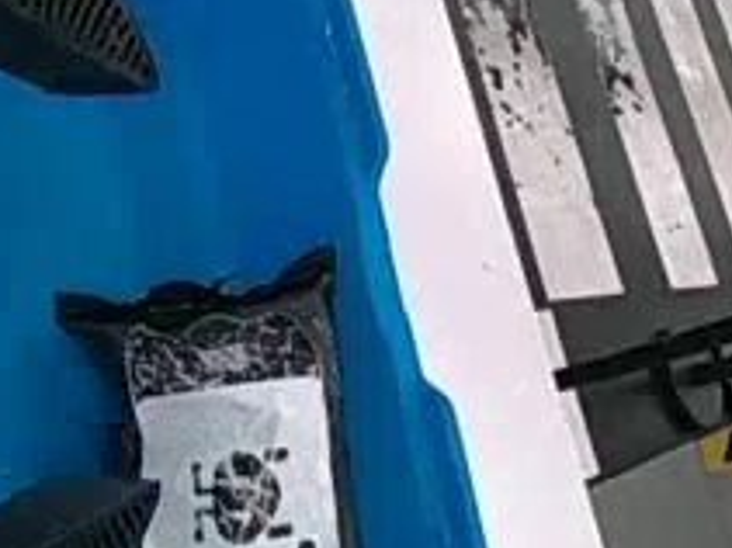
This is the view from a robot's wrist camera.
**Question:** What's the z-distance of pixel 657,1 from the camera?
**Answer:** 3.23 meters.

**Question:** What depth does the camera see pixel 78,192 at?
**Answer:** 0.27 meters.

**Question:** What's the camera depth reading for pixel 581,306?
**Answer:** 1.95 meters.

